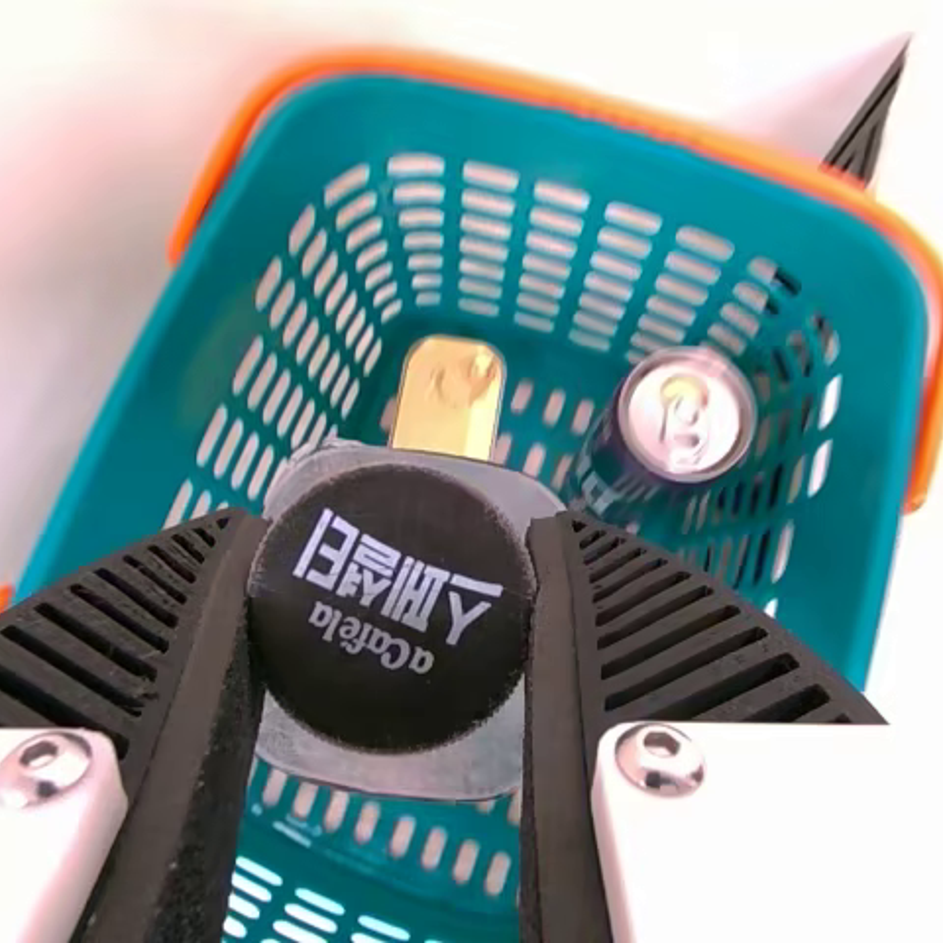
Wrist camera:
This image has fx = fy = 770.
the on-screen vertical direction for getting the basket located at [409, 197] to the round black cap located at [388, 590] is down
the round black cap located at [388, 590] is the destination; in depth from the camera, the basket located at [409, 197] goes closer
